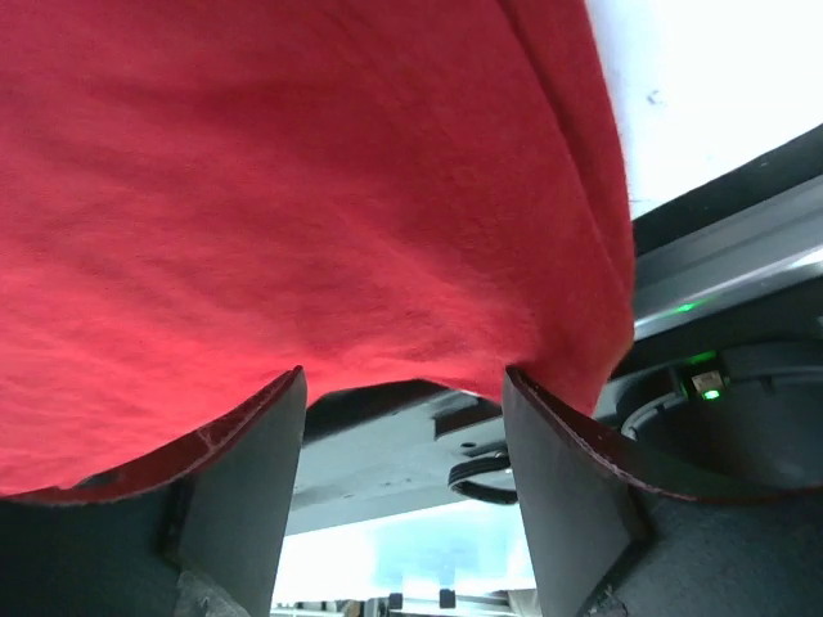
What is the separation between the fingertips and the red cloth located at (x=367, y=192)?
The fingertips are 6.7 centimetres from the red cloth located at (x=367, y=192).
